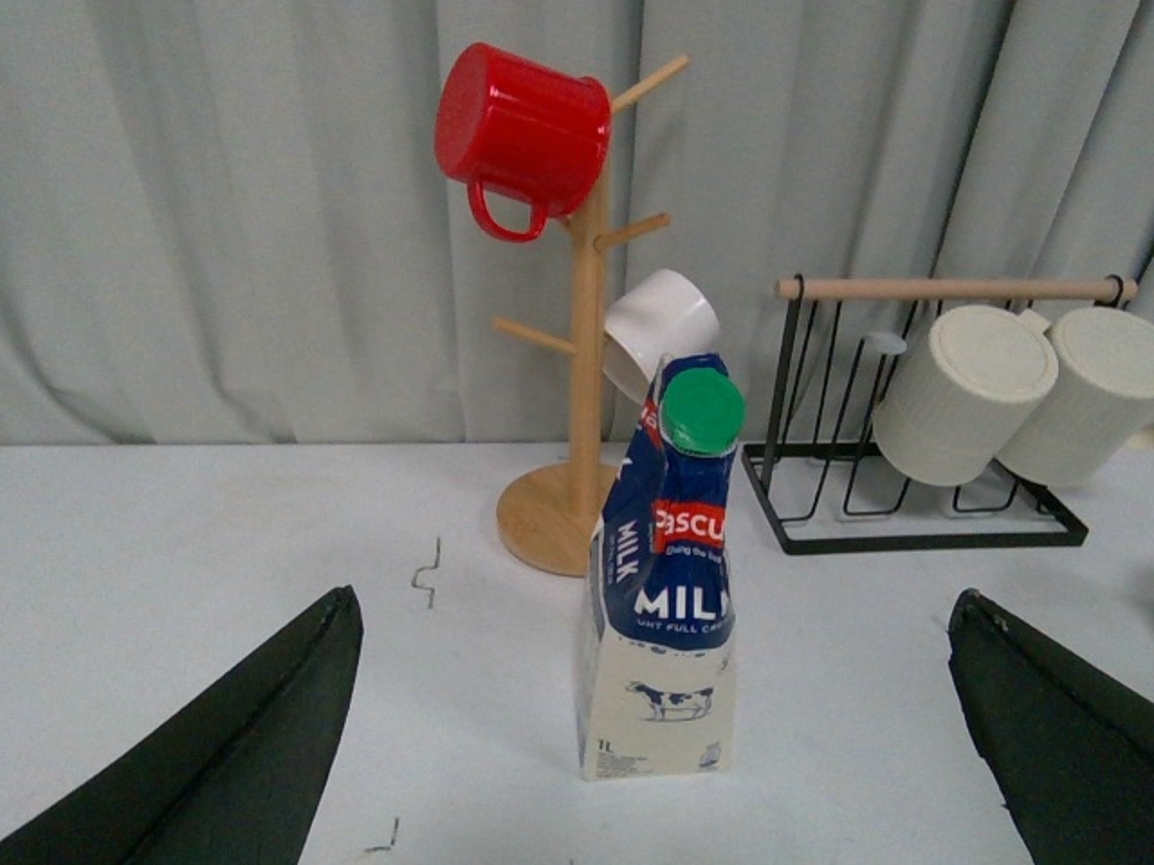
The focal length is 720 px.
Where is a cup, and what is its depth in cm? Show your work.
Location: (523, 127)
Endpoints: (488, 233), (542, 67)
Apparent span = sqrt((542 - 488)^2 + (233 - 67)^2) = 175 px
Physical span ≈ 8.4 cm
Depth = focal length * physical span / apparent span = 720 * 8.4 / 175 = 34.6 cm
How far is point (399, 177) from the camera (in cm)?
48.2
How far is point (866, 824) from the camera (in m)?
0.340
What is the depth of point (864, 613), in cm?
46.2
